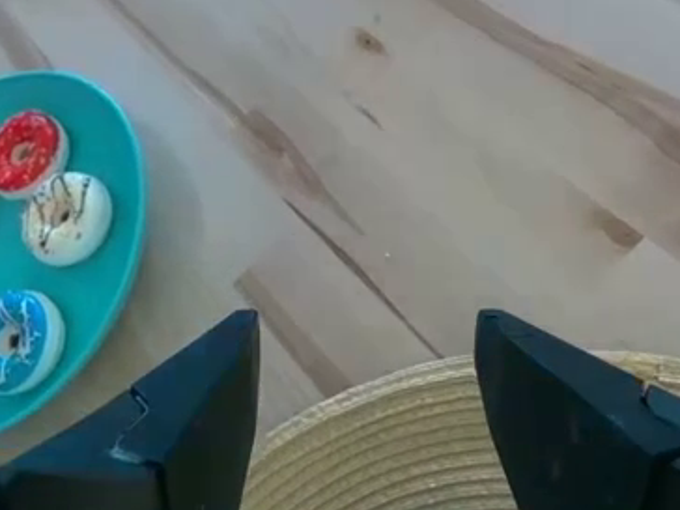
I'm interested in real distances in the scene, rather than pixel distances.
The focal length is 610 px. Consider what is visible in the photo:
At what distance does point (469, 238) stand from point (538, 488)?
173mm

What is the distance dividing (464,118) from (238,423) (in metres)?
0.213

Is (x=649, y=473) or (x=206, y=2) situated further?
(x=206, y=2)

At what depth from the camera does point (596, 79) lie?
0.256m

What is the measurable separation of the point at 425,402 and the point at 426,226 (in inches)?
2.87

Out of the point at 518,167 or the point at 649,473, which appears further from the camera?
the point at 518,167

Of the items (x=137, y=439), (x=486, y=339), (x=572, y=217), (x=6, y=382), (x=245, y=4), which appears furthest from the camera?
(x=245, y=4)

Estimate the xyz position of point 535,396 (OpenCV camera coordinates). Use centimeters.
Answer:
(2.7, 2.0, 8.5)

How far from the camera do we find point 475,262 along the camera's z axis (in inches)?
9.75

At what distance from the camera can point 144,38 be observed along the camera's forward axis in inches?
13.62

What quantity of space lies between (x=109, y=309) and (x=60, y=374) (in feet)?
0.143

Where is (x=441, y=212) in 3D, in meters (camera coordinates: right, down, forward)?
(0.043, -0.018, 0.259)

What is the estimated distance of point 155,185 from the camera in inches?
12.19

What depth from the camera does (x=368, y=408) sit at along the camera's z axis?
23.9 centimetres

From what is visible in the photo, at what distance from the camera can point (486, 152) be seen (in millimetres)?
261

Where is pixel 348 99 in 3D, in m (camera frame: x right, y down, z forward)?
(0.004, -0.074, 0.290)

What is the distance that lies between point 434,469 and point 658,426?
0.170 m

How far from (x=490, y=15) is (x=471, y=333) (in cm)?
14.9

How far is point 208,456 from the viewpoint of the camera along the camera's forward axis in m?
0.072

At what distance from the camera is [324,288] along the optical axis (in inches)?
10.39

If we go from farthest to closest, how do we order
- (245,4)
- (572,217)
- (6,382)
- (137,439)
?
(245,4) → (6,382) → (572,217) → (137,439)

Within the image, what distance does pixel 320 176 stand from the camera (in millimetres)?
282

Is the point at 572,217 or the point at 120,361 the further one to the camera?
the point at 120,361
